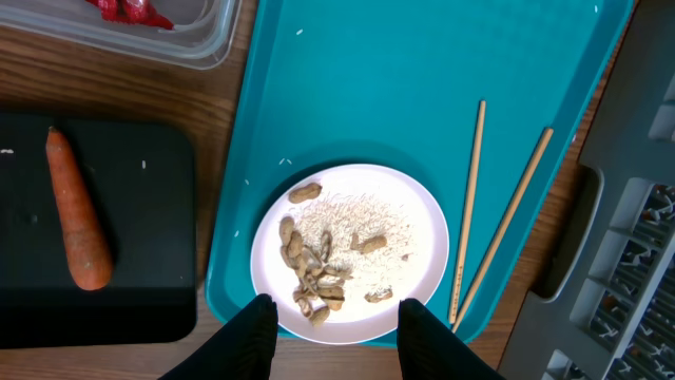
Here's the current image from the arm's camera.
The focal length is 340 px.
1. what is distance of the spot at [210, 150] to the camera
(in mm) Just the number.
283
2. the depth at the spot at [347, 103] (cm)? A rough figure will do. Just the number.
29
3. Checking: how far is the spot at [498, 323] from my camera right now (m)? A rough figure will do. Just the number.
0.41
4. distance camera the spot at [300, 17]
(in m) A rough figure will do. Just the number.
0.26
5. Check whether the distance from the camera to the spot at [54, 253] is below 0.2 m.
no
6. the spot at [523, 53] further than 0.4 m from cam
no
